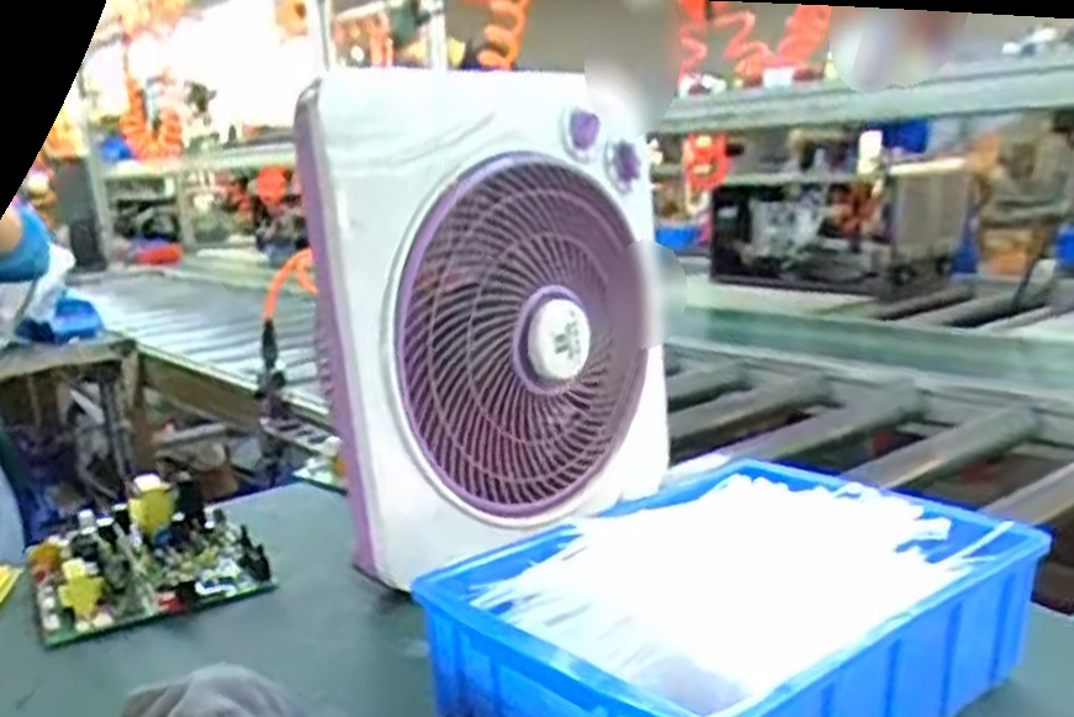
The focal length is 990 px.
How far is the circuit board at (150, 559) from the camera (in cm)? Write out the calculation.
Opposite edges: (36, 614), (267, 554)
Actual size ≈ 18.5 cm
Size in the image = sqrt((267 - 36)^2 + (614 - 554)^2) = 239 px
Distance from the camera = focal length * actual size / size in the image = 990 * 18.5 / 239 = 76.6 cm
